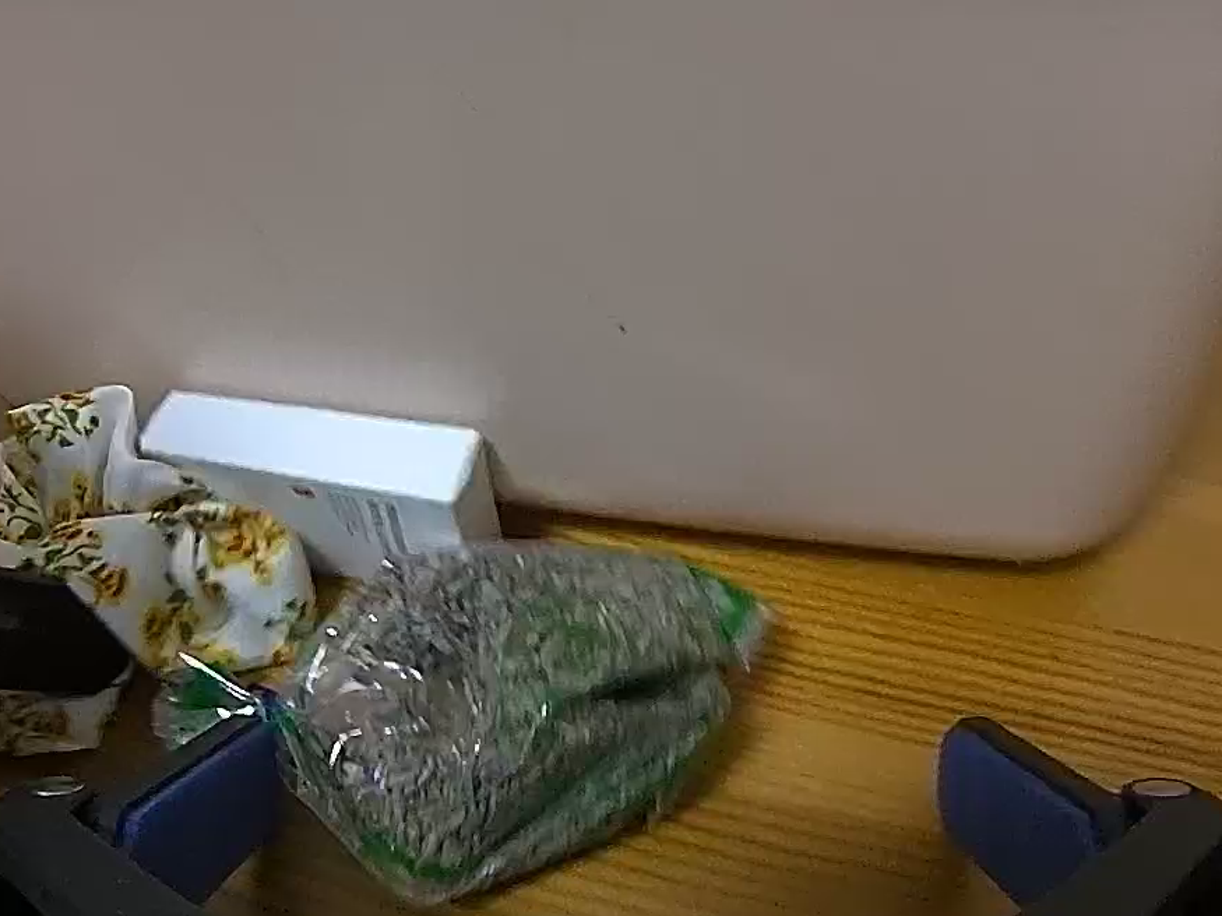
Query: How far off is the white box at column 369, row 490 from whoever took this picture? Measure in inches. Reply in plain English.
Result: The depth of the white box at column 369, row 490 is 6.3 in.
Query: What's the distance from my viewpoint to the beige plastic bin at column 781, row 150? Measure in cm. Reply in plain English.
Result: From the viewpoint of this photo, the beige plastic bin at column 781, row 150 is 12.5 cm away.
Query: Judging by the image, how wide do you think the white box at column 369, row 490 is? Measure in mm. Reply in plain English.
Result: For the white box at column 369, row 490, the width is 27 mm.
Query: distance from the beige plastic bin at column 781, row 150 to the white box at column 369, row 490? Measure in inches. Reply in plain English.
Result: The estimated distance from the white box at column 369, row 490 to the beige plastic bin at column 781, row 150 is 3.2 in.
